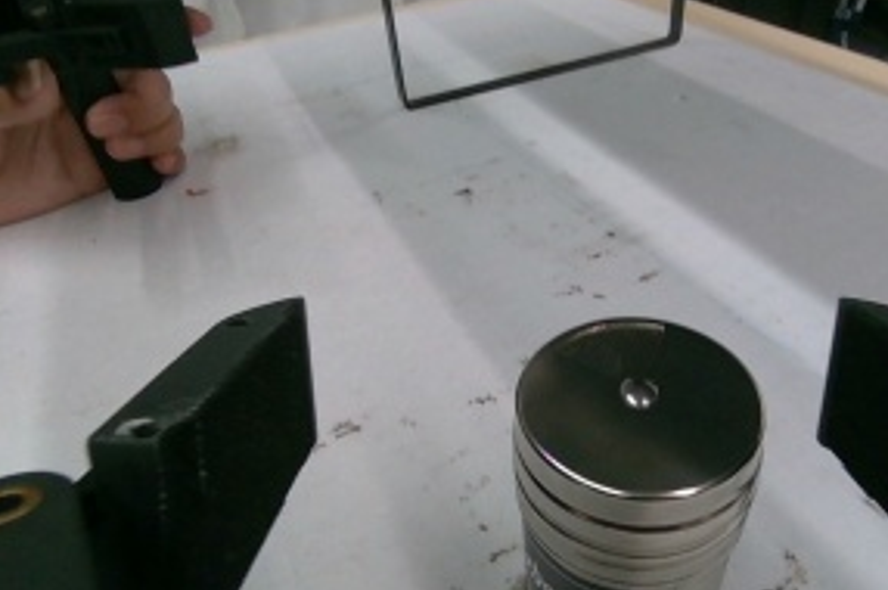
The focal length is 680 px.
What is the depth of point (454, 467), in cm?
19.7
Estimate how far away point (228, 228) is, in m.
0.310
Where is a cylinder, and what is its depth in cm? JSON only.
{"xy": [641, 498], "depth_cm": 9.5}
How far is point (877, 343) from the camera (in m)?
0.091
